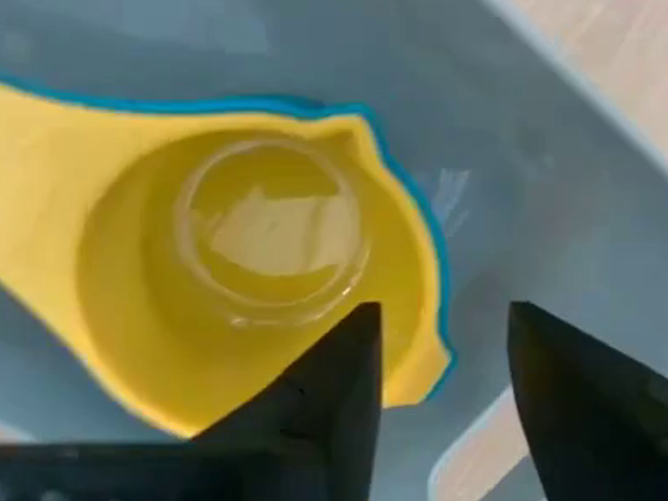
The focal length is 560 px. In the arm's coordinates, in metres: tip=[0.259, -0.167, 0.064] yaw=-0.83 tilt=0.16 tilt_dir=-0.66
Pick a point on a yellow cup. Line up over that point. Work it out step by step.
Yellow cup: at (244, 261)
Where the gripper would land: (429, 305)
Error right in the picture ≈ -0.045 m
Error up in the picture ≈ -0.006 m (measured parallel to the ground, though from here the point appears above the landing spot)
Picture right, in the arm's axes = (cos(yaw), sin(yaw)) = (cos(-0.83), sin(-0.83)) = (0.675, -0.738)
Picture up, in the arm's axes = (-sin(yaw), cos(yaw)) = (0.738, 0.675)
Move = error right · picture right + error up · picture up = -0.045 · (0.675, -0.738) + (-0.006) · (0.738, 0.675) = (-0.035, 0.029) m
Target = tip + move = (0.259, -0.167) + (-0.035, 0.029) = (0.224, -0.138) m
Distance to move = √((-0.035)² + 0.029²) = 0.045 m
Lined up already (within 0.02 m)? 0.045 ≥ 0.02, so no
